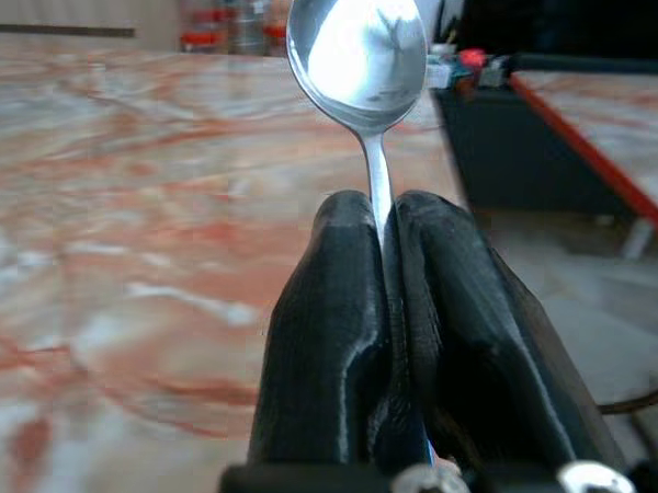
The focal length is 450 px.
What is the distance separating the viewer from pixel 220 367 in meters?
0.185

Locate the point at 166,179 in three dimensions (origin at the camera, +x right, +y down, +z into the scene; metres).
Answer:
(-0.134, -0.055, 0.361)

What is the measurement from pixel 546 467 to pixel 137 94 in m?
0.674

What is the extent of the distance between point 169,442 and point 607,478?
0.137 meters

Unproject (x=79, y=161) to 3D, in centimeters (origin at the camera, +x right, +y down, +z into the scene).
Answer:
(-22.2, -7.5, 39.0)

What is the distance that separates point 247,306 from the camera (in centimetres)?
22.0

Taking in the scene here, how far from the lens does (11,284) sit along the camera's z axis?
22.9 cm

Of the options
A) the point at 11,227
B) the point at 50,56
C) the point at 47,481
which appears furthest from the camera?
the point at 50,56

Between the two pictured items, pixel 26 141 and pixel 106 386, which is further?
pixel 26 141

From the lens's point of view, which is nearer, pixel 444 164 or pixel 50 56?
pixel 444 164

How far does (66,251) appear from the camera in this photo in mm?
259

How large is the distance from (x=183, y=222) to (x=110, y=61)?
75.8 centimetres

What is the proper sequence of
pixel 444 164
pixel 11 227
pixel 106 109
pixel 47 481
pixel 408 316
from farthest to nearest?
pixel 106 109 → pixel 444 164 → pixel 11 227 → pixel 47 481 → pixel 408 316

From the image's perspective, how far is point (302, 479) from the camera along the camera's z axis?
6.2 centimetres

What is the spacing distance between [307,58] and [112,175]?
0.988 feet

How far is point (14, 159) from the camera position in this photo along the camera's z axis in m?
0.390

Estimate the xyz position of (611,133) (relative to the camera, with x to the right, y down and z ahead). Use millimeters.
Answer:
(358, -144, 550)

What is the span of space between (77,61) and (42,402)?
36.52 inches

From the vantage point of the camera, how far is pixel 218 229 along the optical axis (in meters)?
0.287

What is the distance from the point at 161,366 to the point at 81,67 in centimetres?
85.7

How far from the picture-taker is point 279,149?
43.1 centimetres

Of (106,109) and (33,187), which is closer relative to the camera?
(33,187)

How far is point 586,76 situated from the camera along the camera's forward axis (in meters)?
1.007
